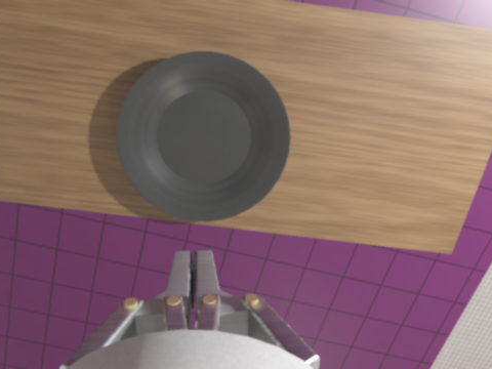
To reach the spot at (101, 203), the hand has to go left.
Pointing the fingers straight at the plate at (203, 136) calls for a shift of 0.7 cm to the right and 0.5 cm up.
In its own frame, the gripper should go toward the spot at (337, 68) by 15.1 cm to the right and 7.9 cm up.
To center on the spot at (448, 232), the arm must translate right.
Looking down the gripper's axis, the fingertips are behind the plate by 27.0 cm.
